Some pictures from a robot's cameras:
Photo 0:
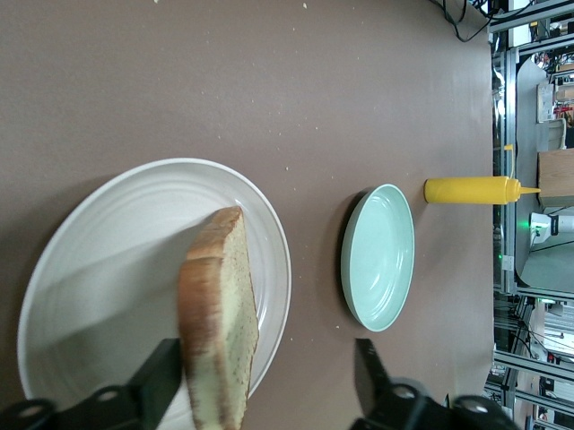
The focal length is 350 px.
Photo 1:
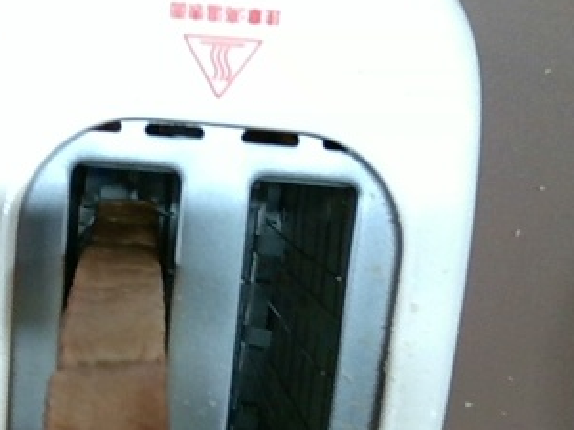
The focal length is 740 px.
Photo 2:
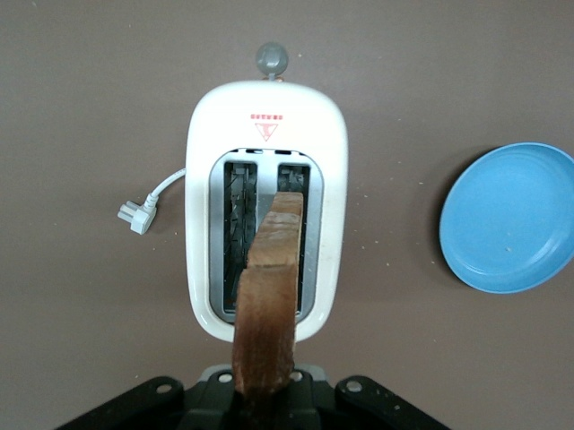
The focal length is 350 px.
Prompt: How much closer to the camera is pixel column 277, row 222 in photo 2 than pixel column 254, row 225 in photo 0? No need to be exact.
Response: 5 inches

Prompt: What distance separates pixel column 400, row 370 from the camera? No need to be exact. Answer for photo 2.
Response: 20 inches

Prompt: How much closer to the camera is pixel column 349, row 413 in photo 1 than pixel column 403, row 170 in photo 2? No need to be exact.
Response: 10 inches

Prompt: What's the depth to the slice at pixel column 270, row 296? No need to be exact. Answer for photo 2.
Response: 5 inches

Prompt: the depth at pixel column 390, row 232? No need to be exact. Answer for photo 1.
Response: 7 inches

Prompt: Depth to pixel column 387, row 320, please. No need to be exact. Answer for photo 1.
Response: 7 inches

